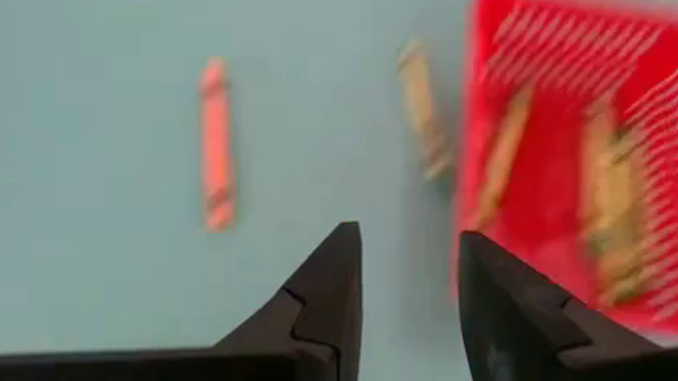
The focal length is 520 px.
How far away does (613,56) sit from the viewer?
253 millimetres

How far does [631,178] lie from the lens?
25.1 cm

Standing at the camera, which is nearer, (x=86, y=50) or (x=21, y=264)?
(x=21, y=264)

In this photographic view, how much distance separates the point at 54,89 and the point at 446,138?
0.204 m

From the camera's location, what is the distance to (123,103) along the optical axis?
0.876ft

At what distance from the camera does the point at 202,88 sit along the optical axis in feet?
0.890

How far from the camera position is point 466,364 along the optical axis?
0.223 metres

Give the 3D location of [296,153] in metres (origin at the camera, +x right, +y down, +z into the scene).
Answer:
(-0.021, -0.019, 0.260)

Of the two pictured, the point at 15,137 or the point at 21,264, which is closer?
the point at 21,264

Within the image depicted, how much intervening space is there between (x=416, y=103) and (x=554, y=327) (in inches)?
8.53

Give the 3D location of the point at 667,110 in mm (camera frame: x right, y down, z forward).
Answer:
(157, -38, 236)

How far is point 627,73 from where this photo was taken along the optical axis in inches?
10.23

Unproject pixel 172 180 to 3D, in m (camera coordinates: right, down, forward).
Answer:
(-0.080, -0.005, 0.252)

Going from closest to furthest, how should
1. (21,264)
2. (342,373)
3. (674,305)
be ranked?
1. (342,373)
2. (674,305)
3. (21,264)

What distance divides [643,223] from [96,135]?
10.57 inches

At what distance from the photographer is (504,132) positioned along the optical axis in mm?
260

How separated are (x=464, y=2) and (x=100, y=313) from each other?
256 millimetres

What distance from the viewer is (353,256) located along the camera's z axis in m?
0.089

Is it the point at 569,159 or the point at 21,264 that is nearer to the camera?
the point at 21,264

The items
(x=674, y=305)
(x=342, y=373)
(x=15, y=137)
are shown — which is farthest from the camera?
(x=15, y=137)

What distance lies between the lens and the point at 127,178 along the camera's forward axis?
0.251 metres

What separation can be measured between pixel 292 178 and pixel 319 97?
0.049 meters

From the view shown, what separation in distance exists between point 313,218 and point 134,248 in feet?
0.269
